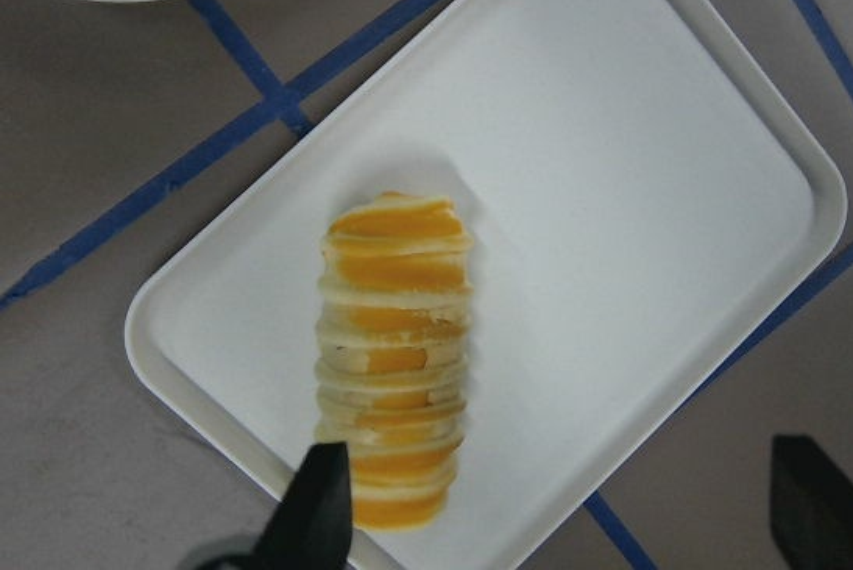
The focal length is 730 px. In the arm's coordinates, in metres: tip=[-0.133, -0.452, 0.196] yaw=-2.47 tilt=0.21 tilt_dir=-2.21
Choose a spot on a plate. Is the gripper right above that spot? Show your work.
Plate: at (646, 199)
Spot straight below the gripper: (459, 311)
Offset right in the image ~ 0.099 m
Offset up in the image ~ 0.044 m
Image right, in the arm's axes = (cos(yaw), sin(yaw)) = (cos(-2.47), sin(-2.47)) = (-0.783, -0.622)
Image up, in the arm's axes = (-sin(yaw), cos(yaw)) = (0.622, -0.783)
Move = offset right * image right + offset up * image up = 0.099 * (-0.783, -0.622) + 0.044 * (0.622, -0.783) = (-0.050, -0.096) m
Goal = tip + move = (-0.133, -0.452) + (-0.050, -0.096) = (-0.183, -0.548) m
Length of the move = sqrt((-0.050)**2 + (-0.096)**2) = 0.108 m
Lined up (within 0.02 m)? 0.108 >= 0.02, so no
